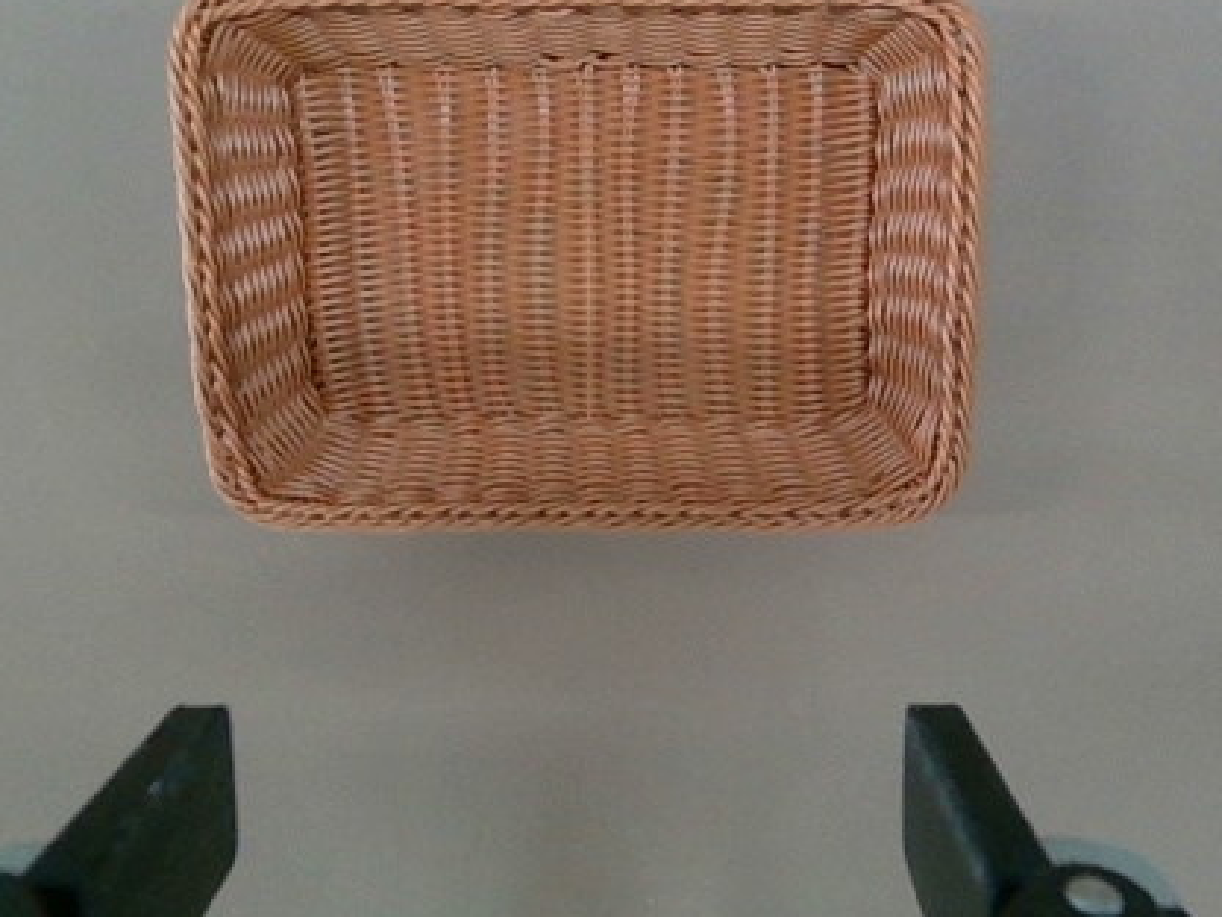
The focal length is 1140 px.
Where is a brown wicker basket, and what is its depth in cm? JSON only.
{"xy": [559, 245], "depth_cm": 54.3}
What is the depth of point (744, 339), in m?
0.553
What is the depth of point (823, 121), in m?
0.535
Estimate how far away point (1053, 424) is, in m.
0.565
